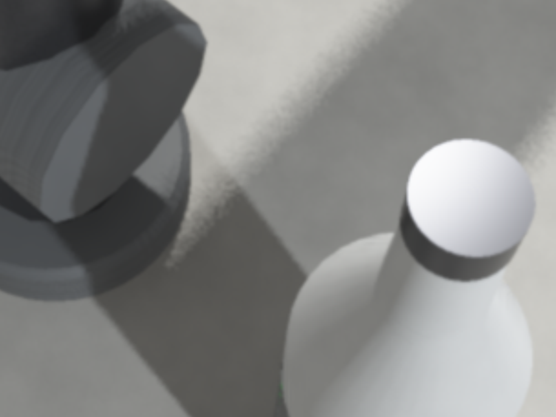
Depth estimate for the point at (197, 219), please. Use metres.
0.652 metres
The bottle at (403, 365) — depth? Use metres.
0.391 metres
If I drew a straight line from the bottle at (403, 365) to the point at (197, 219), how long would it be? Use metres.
0.273 metres
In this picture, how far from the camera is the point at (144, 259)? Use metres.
0.626 metres
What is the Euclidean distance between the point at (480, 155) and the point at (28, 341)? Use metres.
0.339 metres
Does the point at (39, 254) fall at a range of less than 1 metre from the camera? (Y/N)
Y
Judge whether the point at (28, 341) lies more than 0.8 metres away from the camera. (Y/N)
N
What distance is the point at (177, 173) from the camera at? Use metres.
0.622 metres
